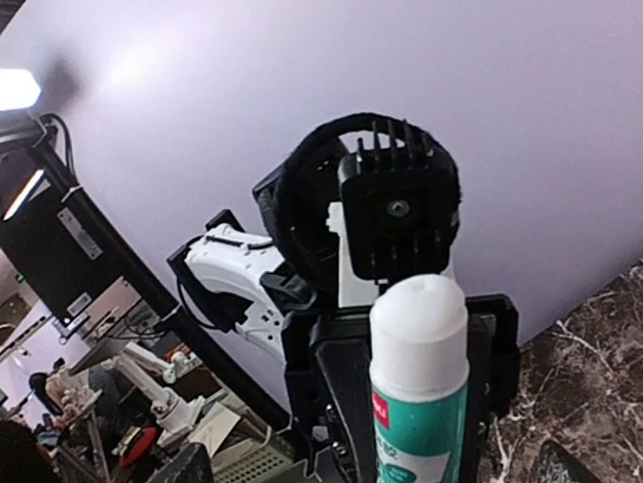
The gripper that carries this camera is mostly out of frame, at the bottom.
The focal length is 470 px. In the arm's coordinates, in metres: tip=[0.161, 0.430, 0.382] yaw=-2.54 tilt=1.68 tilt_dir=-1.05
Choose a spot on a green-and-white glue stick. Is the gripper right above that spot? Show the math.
Green-and-white glue stick: at (418, 428)
Where the gripper would land: below the image
Gap right in the image ~ 0.010 m
Gap up in the image ~ 0.010 m
Image right, in the arm's axes = (cos(yaw), sin(yaw)) = (cos(-2.54), sin(-2.54)) = (-0.824, -0.566)
Image up, in the arm's axes = (-sin(yaw), cos(yaw)) = (0.566, -0.824)
Move = gap right * image right + gap up * image up = 0.010 * (-0.824, -0.566) + 0.010 * (0.566, -0.824) = (-0.003, -0.014) m
New position = tip + move = (0.161, 0.430) + (-0.003, -0.014) = (0.158, 0.416) m
Distance to move = sqrt((-0.003)**2 + (-0.014)**2) = 0.014 m
Lined up (within 0.02 m)? 0.014 < 0.02, so yes
